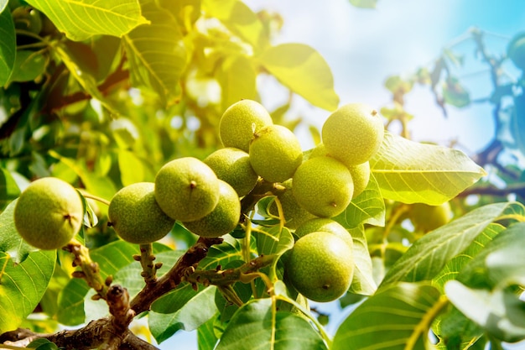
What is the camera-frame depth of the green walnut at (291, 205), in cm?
49.6
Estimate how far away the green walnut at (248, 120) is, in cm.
49.8
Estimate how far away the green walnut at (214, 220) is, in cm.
44.0
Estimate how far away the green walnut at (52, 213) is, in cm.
39.4
